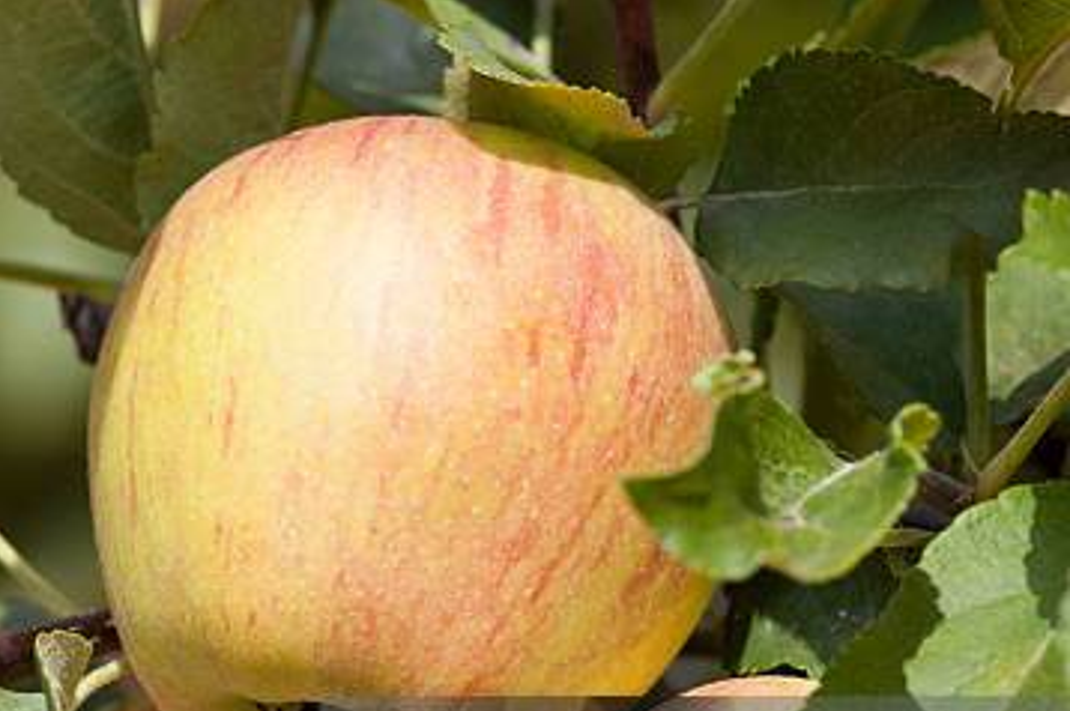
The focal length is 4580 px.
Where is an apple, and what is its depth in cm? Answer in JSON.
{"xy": [396, 428], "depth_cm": 47.2}
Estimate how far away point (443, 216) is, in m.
0.484
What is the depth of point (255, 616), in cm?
47.6
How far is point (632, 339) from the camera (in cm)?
48.2
